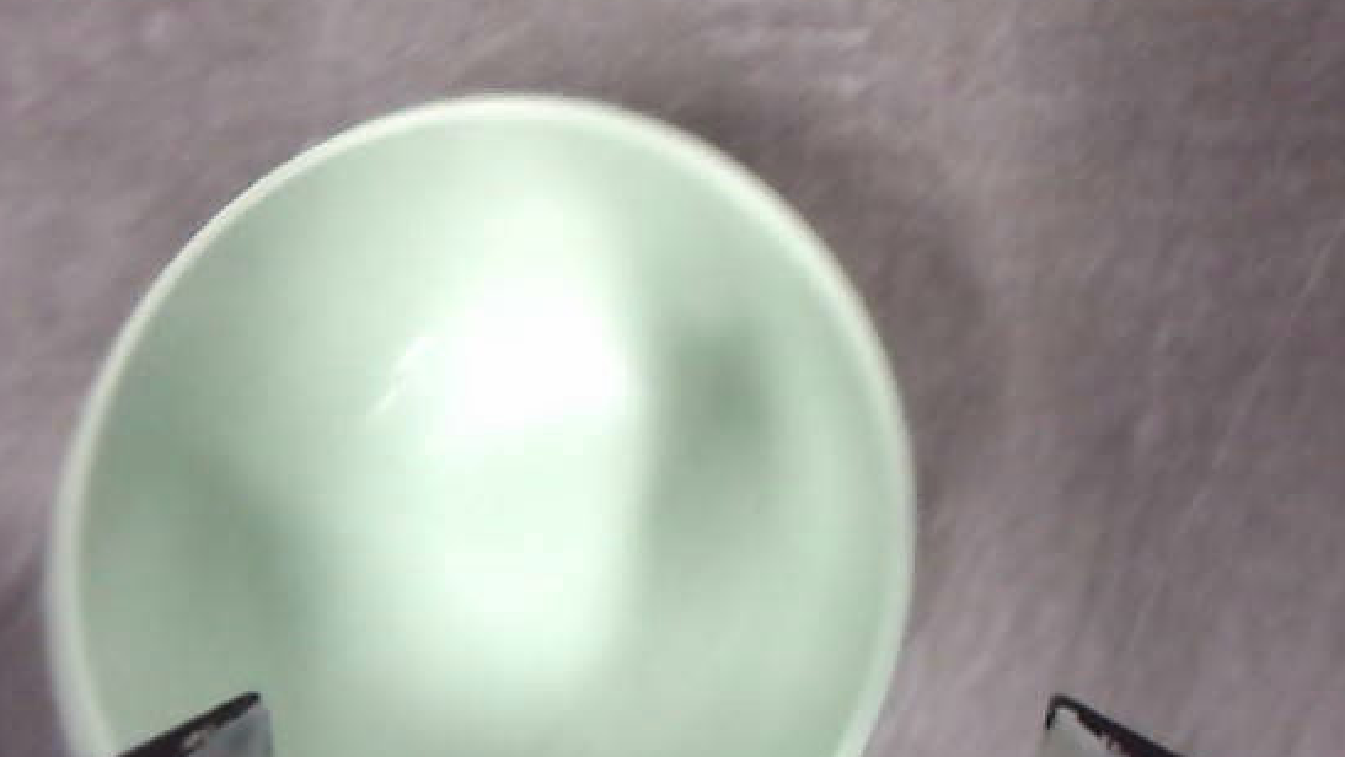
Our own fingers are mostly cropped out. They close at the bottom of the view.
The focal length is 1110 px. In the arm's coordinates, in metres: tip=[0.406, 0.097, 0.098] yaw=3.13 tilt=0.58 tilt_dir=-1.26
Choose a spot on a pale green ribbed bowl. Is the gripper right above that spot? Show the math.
Pale green ribbed bowl: pixel (490, 453)
Going straight down, the gripper lands at: (720, 721)
Error right in the image: about -0.052 m
Error up in the image: about 0.053 m
Image right, in the arm's axes = (cos(yaw), sin(yaw)) = (cos(3.13), sin(3.13)) = (-1.000, 0.012)
Image up, in the arm's axes = (-sin(yaw), cos(yaw)) = (-0.012, -1.000)
Move = error right * image right + error up * image up = -0.052 * (-1.000, 0.012) + 0.053 * (-0.012, -1.000) = (0.051, -0.054) m
Target = tip + move = (0.406, 0.097) + (0.051, -0.054) = (0.457, 0.043) m
Length of the move = sqrt(0.051^2 + (-0.054)^2) = 0.074 m
Lined up (within 0.02 m)? 0.074 >= 0.02, so no
